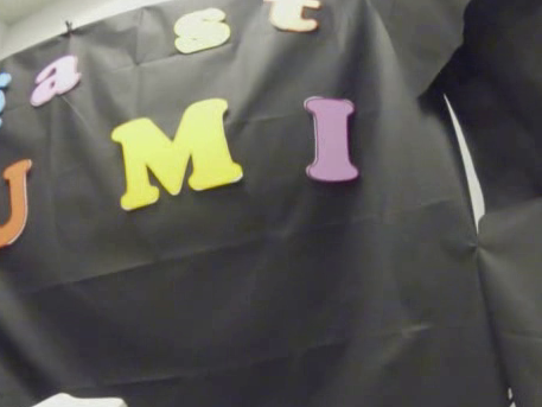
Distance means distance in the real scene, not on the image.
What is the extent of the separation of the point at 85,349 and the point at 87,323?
0.11 meters

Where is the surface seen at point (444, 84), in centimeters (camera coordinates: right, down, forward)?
(47.7, -43.2, 99.4)

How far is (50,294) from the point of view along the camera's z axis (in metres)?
1.17

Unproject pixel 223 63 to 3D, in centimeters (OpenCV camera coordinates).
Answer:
(-17.8, -58.5, 127.4)

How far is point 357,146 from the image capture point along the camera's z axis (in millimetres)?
1160

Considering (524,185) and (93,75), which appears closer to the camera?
(524,185)

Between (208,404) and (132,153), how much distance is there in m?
0.98

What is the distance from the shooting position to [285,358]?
1090 mm

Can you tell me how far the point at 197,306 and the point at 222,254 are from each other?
0.662 ft

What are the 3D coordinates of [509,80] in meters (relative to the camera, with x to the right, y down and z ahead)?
(0.485, -0.349, 0.674)

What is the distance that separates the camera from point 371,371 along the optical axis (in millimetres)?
1048

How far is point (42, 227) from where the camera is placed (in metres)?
1.22

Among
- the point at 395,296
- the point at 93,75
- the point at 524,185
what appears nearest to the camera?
the point at 524,185

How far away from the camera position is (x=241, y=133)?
1.21m

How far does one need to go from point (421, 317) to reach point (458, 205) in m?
0.39

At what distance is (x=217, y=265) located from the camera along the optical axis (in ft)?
3.77

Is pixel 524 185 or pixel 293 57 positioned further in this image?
pixel 293 57

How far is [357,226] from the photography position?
44.51 inches

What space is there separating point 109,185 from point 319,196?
0.69m

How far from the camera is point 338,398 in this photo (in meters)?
1.05

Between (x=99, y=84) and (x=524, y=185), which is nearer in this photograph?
(x=524, y=185)

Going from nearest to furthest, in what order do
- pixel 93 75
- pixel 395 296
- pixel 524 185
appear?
pixel 524 185, pixel 395 296, pixel 93 75

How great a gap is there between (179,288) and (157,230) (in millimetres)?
222
